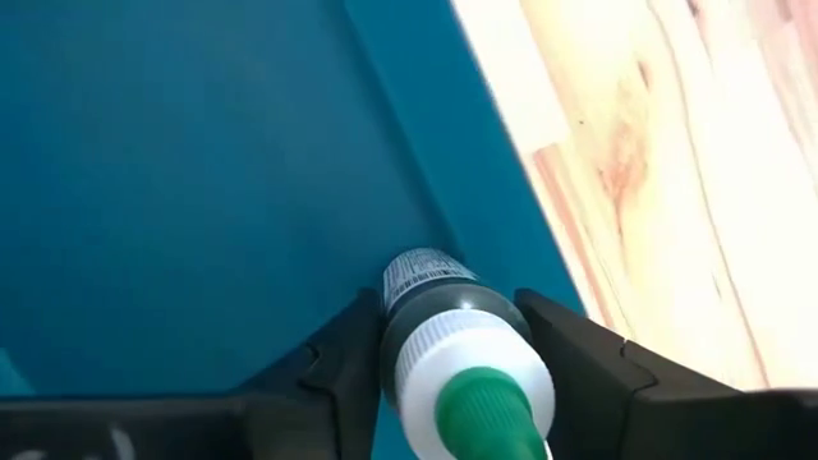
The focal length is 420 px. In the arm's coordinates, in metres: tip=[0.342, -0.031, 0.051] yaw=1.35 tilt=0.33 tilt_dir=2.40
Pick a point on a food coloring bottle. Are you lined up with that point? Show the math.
Food coloring bottle: at (435, 288)
Going straight down, the gripper lands at: (450, 303)
Offset right in the image ≈ -0.008 m
Offset up in the image ≈ 0.008 m
Image right, in the arm's axes = (cos(yaw), sin(yaw)) = (cos(1.35), sin(1.35)) = (0.219, 0.976)
Image up, in the arm's axes = (-sin(yaw), cos(yaw)) = (-0.976, 0.219)
Move = offset right × image right + offset up × image up = -0.008 × (0.219, 0.976) + 0.008 × (-0.976, 0.219) = (-0.010, -0.006) m
Goal = tip + move = (0.342, -0.031) + (-0.010, -0.006) = (0.332, -0.037) m
Distance to move = √((-0.010)² + (-0.006)²) = 0.012 m
Lined up (within 0.02 m)? 0.012 < 0.02, so yes
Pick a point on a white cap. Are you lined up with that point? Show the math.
White cap: at (432, 362)
Going straight down, the gripper lands at: (450, 303)
Offset right in the image ≈ -0.013 m
Offset up in the image ≈ -0.001 m
Image right, in the arm's axes = (cos(yaw), sin(yaw)) = (cos(1.35), sin(1.35)) = (0.219, 0.976)
Image up, in the arm's axes = (-sin(yaw), cos(yaw)) = (-0.976, 0.219)
Move = offset right × image right + offset up × image up = -0.013 × (0.219, 0.976) + (-0.001) × (-0.976, 0.219) = (-0.002, -0.013) m
Goal = tip + move = (0.342, -0.031) + (-0.002, -0.013) = (0.340, -0.044) m
Distance to move = √((-0.002)² + (-0.013)²) = 0.013 m
Lined up (within 0.02 m)? 0.013 < 0.02, so yes
